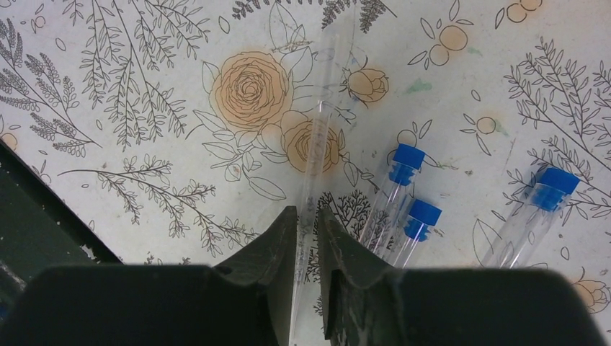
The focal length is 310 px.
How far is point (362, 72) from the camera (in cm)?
14.9
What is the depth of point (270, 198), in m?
0.156
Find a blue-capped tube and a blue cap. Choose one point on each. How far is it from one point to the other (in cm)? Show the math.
Blue-capped tube: at (524, 228), depth: about 14.2 cm
Blue cap: at (408, 156), depth: about 13.7 cm
Difference across the image: about 6.5 cm
Depth difference = 14.2 - 13.7 = 0.5 cm
Straight-line distance = sqrt(difference across the image^2 + depth difference^2) = sqrt(6.5^2 + 0.5^2) = 6.5 cm
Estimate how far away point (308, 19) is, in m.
0.150
